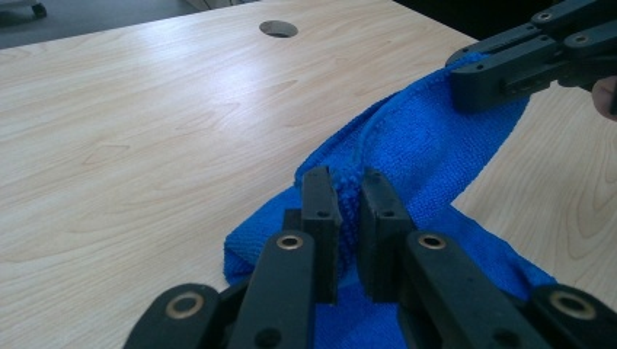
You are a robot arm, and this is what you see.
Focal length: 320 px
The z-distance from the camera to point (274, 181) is 0.235 metres.
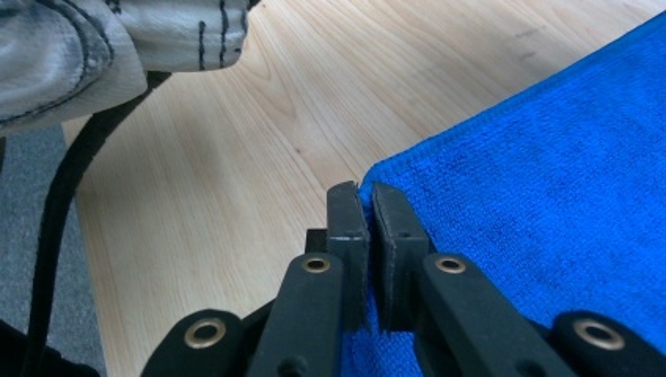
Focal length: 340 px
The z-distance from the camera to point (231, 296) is 0.152 metres.
